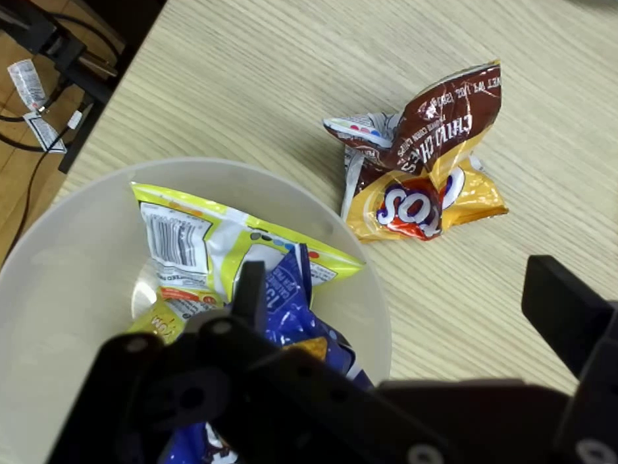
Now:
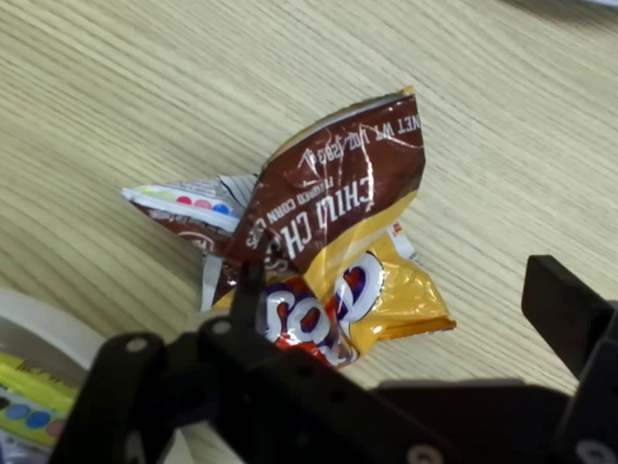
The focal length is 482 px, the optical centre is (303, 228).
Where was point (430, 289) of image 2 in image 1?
[493, 189]
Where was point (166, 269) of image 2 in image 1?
[315, 176]
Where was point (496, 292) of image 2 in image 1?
[529, 196]
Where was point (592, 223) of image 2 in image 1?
[597, 151]
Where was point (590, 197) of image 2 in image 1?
[598, 133]
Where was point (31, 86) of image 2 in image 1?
[231, 49]
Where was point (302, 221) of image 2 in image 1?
[429, 141]
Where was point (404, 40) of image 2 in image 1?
[479, 19]
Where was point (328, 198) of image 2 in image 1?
[442, 127]
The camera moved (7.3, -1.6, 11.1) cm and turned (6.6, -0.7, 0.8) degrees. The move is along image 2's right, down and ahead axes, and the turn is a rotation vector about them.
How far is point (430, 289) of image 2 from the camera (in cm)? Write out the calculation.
In image 1: (493, 189)
Lens distortion: small
With the camera's turn undone = (493, 189) rotated by (-6.6, 0.7, -0.8) degrees = (499, 242)
Disparity in x = 499 - 430 = 69 px
Pixels from centre = 499 - 303 = 196 px
Depth = (focal length * move right - pixels from centre * move ahead) / disparity = (482 * 7.3 - 196 * 11.1) / 69 = (3518.6 - 2175.6) / 69 = 1343 / 69 = 19.5 cm
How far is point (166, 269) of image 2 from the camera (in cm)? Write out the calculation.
In image 1: (315, 176)
Lens distortion: small
With the camera's turn undone = (315, 176) rotated by (-6.6, 0.7, -0.8) degrees = (320, 232)
Disparity in x = 320 - 166 = 154 px
Pixels from centre = 320 - 303 = 17 px
Depth = (focal length * move right - pixels from centre * move ahead) / disparity = (482 * 7.3 - 17 * 11.1) / 154 = (3518.6 - 188.7) / 154 = 3329.9 / 154 = 21.6 cm
